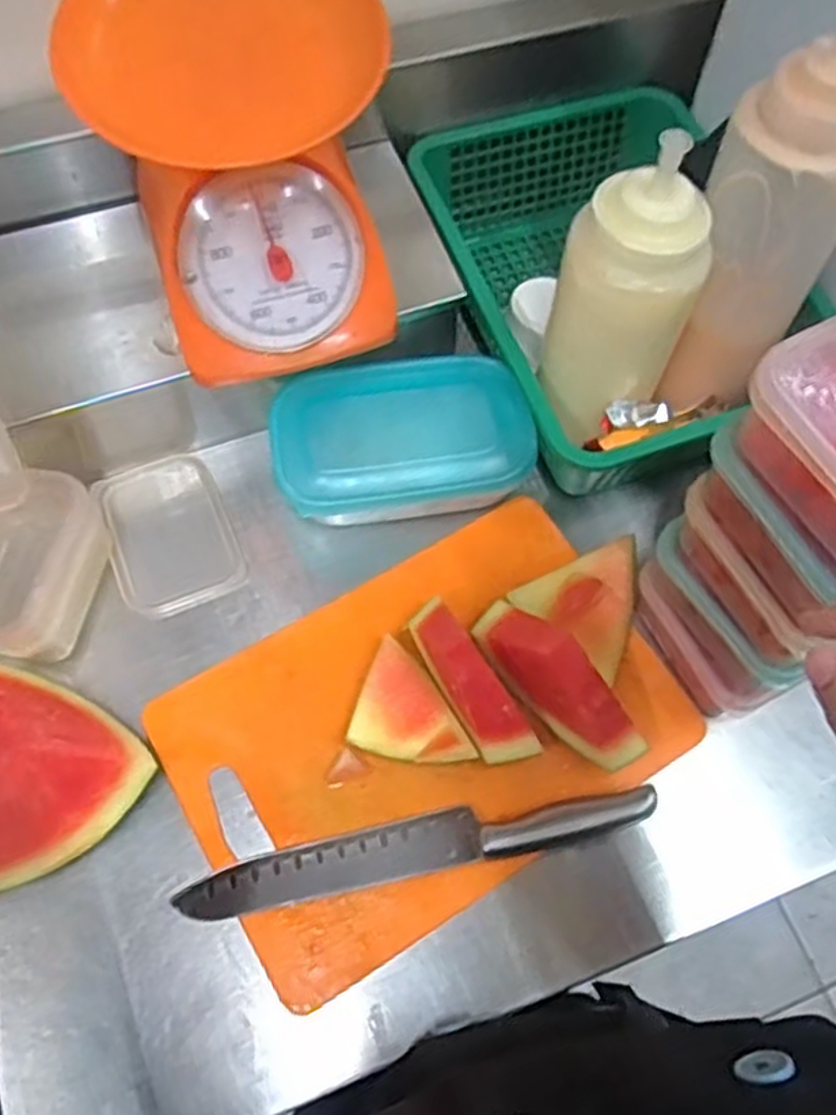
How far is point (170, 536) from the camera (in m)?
0.572
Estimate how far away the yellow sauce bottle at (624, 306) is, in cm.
50.6
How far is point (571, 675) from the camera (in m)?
0.486
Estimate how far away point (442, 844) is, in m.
0.482
